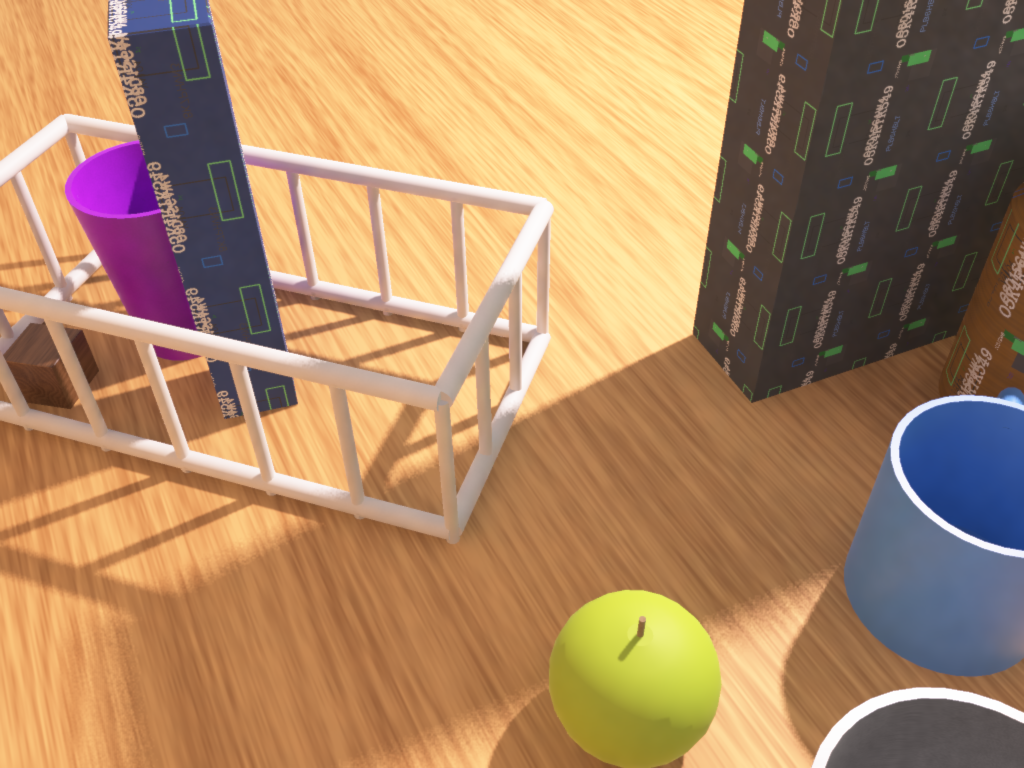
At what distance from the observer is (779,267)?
45.9cm

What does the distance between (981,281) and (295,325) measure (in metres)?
0.36

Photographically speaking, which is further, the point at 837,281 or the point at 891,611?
the point at 837,281

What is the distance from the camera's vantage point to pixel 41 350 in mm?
510

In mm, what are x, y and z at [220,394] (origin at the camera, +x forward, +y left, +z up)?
(502, 148, -5)

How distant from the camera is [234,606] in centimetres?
43.4

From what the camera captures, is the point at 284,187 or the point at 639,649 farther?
the point at 284,187

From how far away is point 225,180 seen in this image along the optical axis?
1.388 feet

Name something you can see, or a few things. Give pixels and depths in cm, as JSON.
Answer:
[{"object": "box", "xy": [200, 181], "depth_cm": 42.0}]

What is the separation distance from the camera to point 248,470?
0.47m

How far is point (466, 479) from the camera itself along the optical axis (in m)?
0.47

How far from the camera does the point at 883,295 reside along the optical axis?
19.80 inches

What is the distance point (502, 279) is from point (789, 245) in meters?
0.13

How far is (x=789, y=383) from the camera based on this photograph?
20.50 inches

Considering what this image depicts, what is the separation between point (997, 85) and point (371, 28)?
55.8cm

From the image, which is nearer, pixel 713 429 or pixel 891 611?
pixel 891 611

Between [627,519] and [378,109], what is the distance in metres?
0.42

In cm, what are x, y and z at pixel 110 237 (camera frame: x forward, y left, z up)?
(48.0, 19.5, 7.1)
